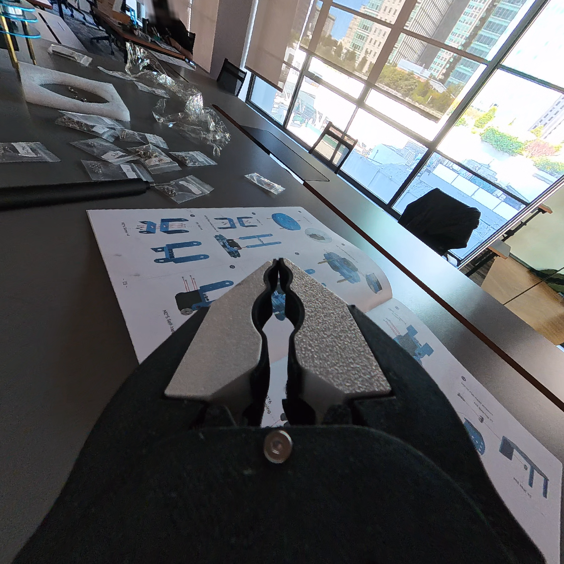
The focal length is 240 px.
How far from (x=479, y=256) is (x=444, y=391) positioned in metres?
2.873

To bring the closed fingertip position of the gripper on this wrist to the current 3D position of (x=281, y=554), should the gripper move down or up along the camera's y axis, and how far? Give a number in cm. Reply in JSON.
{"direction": "down", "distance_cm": 5.6}

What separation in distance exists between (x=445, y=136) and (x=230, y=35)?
13.656ft

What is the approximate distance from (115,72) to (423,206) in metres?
2.467

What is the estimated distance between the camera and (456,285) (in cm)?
41.3

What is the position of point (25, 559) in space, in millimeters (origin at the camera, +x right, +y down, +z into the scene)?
(-43, 47, 40)

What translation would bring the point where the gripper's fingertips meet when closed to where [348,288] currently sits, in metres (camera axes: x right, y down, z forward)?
(0.075, 0.021, 0.110)

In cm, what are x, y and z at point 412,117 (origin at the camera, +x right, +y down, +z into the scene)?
(160.9, -203.2, 291.5)

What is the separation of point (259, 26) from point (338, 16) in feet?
4.969

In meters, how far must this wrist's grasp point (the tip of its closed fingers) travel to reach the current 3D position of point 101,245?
0.157

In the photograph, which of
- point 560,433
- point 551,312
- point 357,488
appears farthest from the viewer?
point 551,312

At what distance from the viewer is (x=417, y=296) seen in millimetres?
336

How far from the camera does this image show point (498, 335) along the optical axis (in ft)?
1.141

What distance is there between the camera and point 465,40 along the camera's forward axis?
2.426m

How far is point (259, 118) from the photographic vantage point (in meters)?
0.711

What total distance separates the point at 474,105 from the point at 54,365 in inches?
147.00

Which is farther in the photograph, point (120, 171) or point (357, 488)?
point (120, 171)

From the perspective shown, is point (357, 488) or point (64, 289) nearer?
point (357, 488)

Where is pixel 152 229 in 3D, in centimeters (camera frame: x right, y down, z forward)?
(-12.8, -5.1, 23.2)

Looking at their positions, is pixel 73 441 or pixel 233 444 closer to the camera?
pixel 233 444

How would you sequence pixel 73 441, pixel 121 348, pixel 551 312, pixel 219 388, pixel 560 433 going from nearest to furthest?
pixel 219 388, pixel 73 441, pixel 121 348, pixel 560 433, pixel 551 312

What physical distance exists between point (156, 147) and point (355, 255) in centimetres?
33.0

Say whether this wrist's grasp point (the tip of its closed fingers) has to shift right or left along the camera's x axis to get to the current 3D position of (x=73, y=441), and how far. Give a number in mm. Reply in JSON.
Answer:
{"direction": "left", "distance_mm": 100}

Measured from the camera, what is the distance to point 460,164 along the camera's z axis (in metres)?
2.717

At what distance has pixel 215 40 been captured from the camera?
4496 mm

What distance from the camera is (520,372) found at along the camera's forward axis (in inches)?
12.38

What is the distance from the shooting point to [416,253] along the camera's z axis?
0.446m
